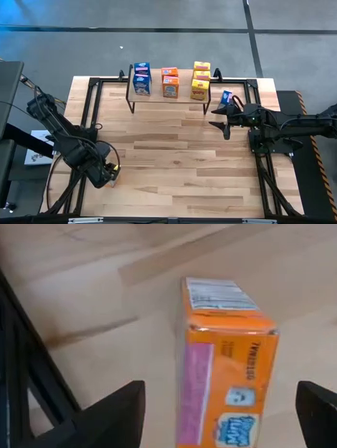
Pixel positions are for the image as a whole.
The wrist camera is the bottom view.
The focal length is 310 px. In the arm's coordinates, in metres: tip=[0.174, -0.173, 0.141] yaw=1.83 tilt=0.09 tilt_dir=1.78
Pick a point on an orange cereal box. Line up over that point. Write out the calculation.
Orange cereal box: pixel (224, 380)
Going straight down, the gripper lands at: (212, 358)
Gap right in the image ≈ 0.005 m
Gap up in the image ≈ -0.011 m
Image right, in the arm's axes = (cos(yaw), sin(yaw)) = (cos(1.83), sin(1.83)) = (-0.256, 0.967)
Image up, in the arm's axes = (-sin(yaw), cos(yaw)) = (-0.967, -0.256)
Move = gap right × image right + gap up × image up = 0.005 × (-0.256, 0.967) + (-0.011) × (-0.967, -0.256) = (0.009, 0.008) m
New position = tip + move = (0.174, -0.173) + (0.009, 0.008) = (0.183, -0.165) m
Distance to move = √(0.009² + 0.008²) = 0.012 m
Lined up already (within 0.02 m)? 0.012 < 0.02, so yes
